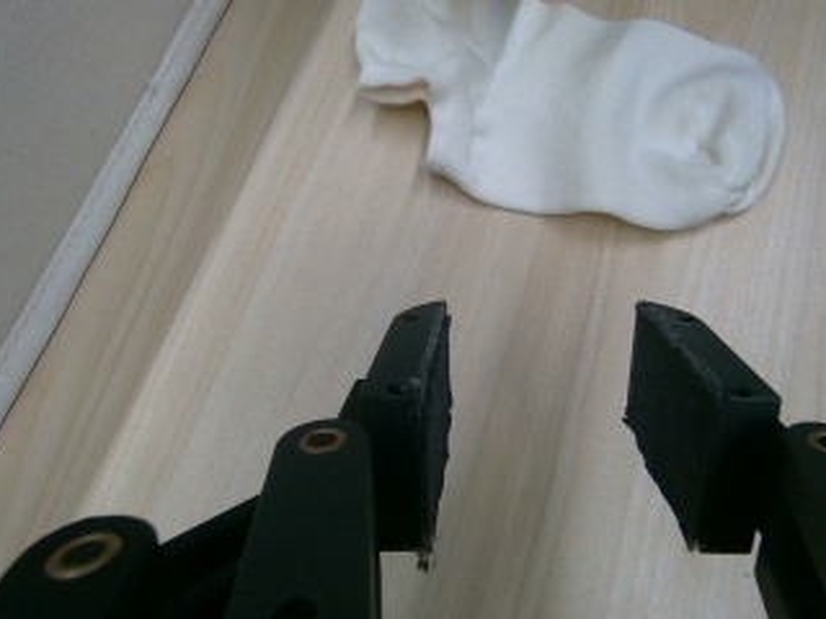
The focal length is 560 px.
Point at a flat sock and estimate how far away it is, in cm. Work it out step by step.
Position in the image: (592, 117)
Endpoints: (358, 84), (783, 138)
Size in pixels = √((783 − 358)² + (138 − 84)²) = 428 px
True size ≈ 14.6 cm
Depth = focal length × true size / size in pixels = 560 × 14.6 / 428 = 19.1 cm
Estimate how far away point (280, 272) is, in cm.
18.0
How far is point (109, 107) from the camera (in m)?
0.177
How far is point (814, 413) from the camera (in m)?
0.163
